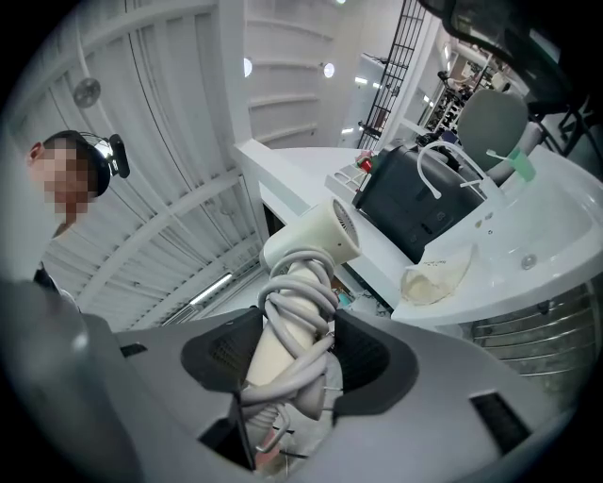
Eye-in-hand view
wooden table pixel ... not in view
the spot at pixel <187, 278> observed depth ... 264 cm
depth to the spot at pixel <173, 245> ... 190 cm
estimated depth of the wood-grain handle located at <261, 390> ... not in view
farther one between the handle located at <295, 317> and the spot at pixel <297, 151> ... the spot at pixel <297, 151>
